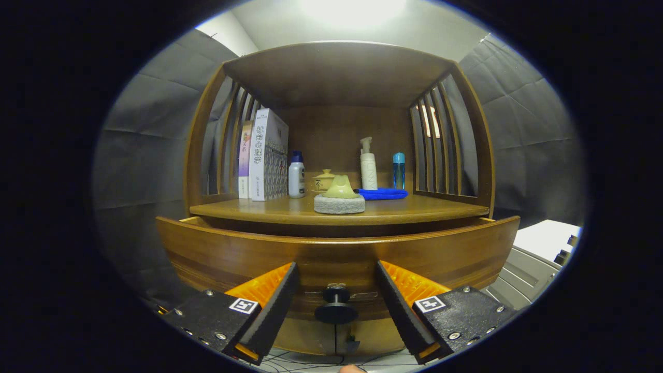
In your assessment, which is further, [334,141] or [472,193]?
[334,141]

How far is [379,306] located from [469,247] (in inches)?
4.80

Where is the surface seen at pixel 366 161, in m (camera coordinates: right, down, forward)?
(0.080, -0.095, 0.435)

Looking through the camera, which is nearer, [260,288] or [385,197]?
[260,288]

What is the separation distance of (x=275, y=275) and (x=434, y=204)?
0.285m

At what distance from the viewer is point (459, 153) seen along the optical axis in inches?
10.75

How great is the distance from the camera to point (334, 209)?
21.0 centimetres

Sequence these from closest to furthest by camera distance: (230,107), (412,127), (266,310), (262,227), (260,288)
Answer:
(266,310) < (260,288) < (262,227) < (230,107) < (412,127)

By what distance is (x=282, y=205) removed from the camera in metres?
0.276

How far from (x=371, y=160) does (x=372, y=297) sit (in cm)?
37.5

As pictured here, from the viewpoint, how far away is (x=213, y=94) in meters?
0.204

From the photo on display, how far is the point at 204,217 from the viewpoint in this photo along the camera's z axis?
0.203 m

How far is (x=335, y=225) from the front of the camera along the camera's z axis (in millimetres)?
196

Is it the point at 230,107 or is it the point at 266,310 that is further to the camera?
the point at 230,107

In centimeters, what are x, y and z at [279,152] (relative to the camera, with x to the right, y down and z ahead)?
(-14.3, -11.8, 39.9)

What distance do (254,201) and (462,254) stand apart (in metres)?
0.355

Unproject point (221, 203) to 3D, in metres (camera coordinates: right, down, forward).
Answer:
(-0.218, 0.022, 0.267)

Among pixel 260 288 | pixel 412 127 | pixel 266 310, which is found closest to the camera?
pixel 266 310

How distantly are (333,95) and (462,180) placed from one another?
1.410 feet

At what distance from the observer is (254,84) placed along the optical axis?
1.023 ft

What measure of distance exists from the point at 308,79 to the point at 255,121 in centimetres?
18.1

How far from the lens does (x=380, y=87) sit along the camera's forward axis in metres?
0.366

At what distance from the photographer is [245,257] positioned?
0.135m
